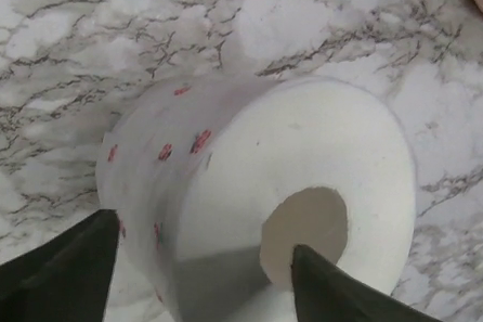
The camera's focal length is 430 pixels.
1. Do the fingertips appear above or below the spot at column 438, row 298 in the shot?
Above.
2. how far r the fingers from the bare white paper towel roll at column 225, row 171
3.6 cm.
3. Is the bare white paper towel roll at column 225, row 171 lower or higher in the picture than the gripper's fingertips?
Higher.
